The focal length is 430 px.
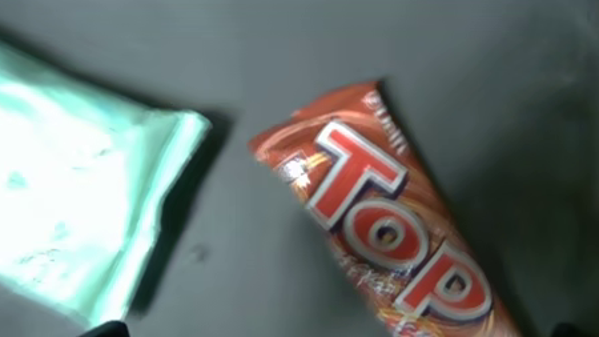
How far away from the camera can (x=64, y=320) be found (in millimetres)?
171

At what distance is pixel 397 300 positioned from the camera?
0.16 m

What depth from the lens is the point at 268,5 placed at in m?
0.17

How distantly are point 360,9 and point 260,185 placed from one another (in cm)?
7.7

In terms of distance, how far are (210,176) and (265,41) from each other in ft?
0.18

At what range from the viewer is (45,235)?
0.492 ft

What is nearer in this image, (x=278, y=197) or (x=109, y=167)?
(x=109, y=167)

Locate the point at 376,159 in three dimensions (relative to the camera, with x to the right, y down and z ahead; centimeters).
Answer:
(2.7, -0.3, 15.2)

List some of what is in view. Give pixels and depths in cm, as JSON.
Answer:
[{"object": "mint-green packet", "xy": [27, 185], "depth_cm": 14.8}]

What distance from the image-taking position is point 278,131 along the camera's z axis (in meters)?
0.16

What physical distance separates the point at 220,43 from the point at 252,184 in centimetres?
5.4

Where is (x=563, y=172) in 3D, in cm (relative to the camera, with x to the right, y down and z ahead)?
(11.0, 0.1, 17.1)

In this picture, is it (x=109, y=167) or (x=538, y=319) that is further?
(x=538, y=319)

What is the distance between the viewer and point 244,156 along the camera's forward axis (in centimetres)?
16.8

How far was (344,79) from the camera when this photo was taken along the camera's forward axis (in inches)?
6.59

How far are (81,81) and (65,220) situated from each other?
52 mm

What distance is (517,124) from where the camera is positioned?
0.556 ft
